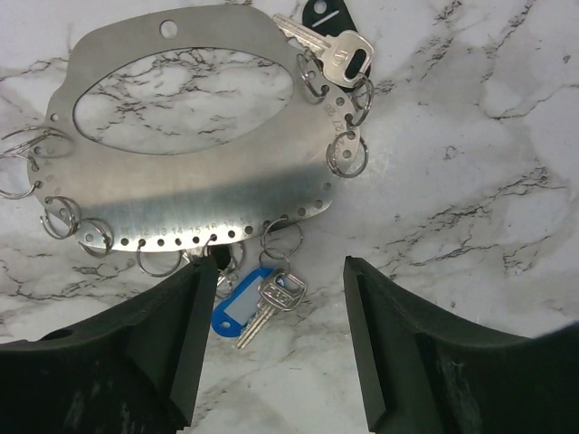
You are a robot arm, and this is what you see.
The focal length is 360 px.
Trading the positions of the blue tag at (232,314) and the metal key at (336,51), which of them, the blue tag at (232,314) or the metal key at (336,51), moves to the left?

the metal key

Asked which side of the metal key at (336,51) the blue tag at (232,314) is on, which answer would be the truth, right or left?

left

